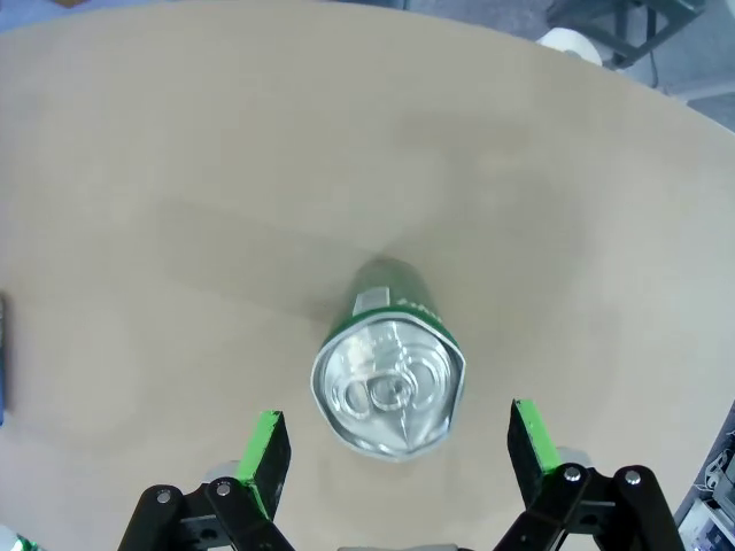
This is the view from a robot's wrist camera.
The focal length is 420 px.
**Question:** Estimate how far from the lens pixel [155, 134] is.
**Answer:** 24.0 centimetres

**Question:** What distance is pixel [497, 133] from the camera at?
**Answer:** 24.3 centimetres

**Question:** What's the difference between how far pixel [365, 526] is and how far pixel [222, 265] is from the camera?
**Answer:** 4.9 centimetres

